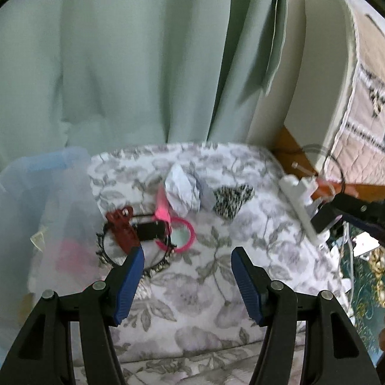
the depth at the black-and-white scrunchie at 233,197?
Approximately 33.5 centimetres.
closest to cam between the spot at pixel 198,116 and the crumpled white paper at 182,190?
The crumpled white paper at 182,190.
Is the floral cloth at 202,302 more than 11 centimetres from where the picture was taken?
Yep.
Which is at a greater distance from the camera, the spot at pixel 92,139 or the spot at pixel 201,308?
The spot at pixel 92,139.
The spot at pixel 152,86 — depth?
Approximately 36.4 centimetres.
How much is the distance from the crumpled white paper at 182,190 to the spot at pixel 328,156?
Approximately 33.6 centimetres.
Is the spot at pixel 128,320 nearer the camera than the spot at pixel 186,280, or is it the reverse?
The spot at pixel 128,320.
